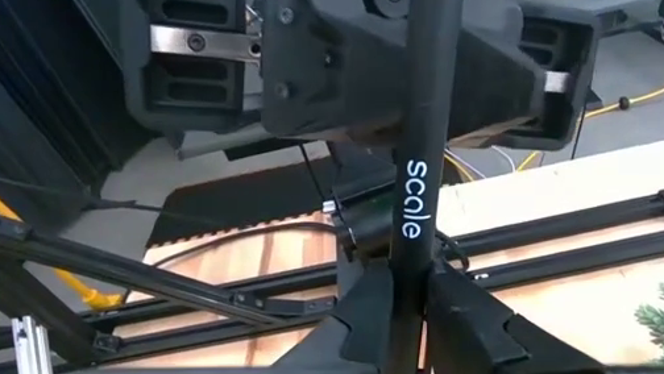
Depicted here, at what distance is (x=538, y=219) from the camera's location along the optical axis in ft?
1.57

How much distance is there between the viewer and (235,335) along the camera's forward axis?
0.47 meters

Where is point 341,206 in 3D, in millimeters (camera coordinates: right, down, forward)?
(9, 16, 363)

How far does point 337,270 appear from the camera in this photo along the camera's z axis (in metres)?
0.49

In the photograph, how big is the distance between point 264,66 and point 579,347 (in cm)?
38.6

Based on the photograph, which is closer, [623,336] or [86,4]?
[623,336]

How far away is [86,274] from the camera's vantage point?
0.41 meters

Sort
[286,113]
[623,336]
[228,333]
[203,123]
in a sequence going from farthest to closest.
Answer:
1. [228,333]
2. [623,336]
3. [203,123]
4. [286,113]

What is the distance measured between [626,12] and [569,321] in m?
0.50

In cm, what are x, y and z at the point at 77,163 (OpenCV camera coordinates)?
(-130.5, -11.6, 233.1)

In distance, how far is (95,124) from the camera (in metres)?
2.43

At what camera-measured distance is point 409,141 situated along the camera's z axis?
0.09 meters

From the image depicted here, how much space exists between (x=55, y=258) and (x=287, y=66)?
36.0 cm

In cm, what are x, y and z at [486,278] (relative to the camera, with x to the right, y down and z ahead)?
(16.5, 9.7, 43.7)

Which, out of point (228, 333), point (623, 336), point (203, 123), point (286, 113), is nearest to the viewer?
point (286, 113)

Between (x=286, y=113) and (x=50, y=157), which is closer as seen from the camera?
(x=286, y=113)

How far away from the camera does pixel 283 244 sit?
0.58 metres

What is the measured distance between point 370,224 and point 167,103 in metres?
0.24

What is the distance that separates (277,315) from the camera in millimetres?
458

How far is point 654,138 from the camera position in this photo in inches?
66.30

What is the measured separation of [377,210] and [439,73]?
0.947 ft

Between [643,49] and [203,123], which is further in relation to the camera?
[643,49]

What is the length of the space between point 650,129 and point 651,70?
55.2 centimetres
